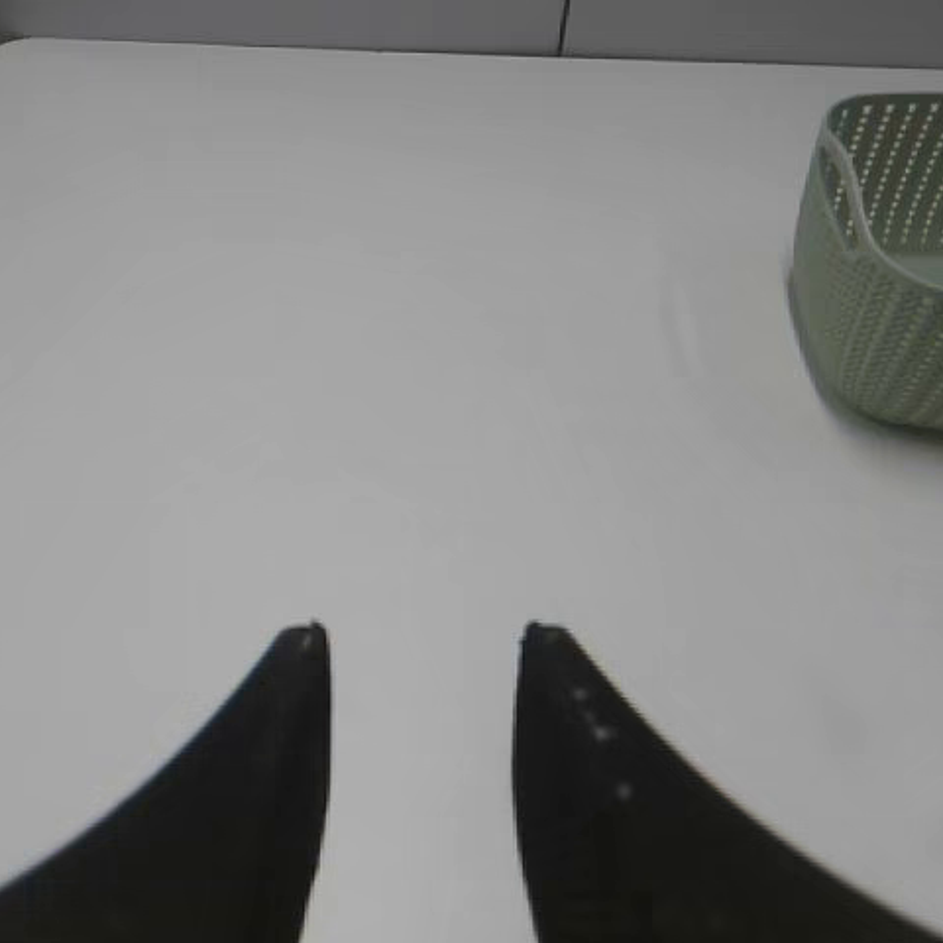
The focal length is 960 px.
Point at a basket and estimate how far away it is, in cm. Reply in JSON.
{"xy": [924, 293], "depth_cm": 39.5}
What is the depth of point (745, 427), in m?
0.461
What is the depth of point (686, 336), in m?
0.502
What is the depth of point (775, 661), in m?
0.379
